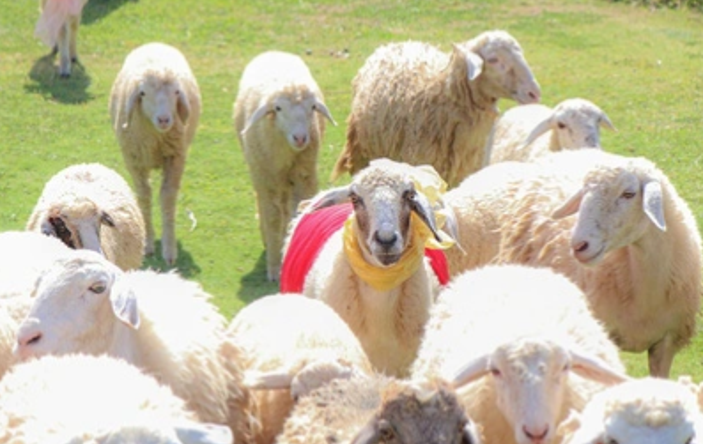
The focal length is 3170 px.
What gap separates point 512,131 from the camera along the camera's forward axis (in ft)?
66.1

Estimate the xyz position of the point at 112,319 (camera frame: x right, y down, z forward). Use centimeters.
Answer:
(-93, 38, 1240)

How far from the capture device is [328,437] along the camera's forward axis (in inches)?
450

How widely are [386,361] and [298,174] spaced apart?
588 cm

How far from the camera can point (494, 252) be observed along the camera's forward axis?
16.7 metres

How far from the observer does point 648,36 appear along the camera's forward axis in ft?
103

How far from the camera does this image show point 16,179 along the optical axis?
921 inches

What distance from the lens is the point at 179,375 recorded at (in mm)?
12341

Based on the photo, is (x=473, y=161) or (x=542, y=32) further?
(x=542, y=32)

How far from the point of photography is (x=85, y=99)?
27.3m

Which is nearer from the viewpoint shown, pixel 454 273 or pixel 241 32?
pixel 454 273

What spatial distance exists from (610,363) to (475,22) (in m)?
19.2

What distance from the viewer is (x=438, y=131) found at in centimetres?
2074

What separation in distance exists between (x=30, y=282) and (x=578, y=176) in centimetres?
317

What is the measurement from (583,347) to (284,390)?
1.26 meters

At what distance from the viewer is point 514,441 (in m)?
12.1

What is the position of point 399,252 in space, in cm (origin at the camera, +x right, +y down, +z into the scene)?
(21, 13, 1421)

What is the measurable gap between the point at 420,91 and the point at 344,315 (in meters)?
6.13

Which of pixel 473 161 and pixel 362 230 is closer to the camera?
pixel 362 230

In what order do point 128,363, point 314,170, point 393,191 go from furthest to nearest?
point 314,170
point 393,191
point 128,363

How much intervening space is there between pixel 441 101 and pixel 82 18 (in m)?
12.2

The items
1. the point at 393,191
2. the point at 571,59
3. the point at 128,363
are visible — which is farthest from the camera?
the point at 571,59

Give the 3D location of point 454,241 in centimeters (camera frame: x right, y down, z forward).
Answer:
(49, 9, 1507)
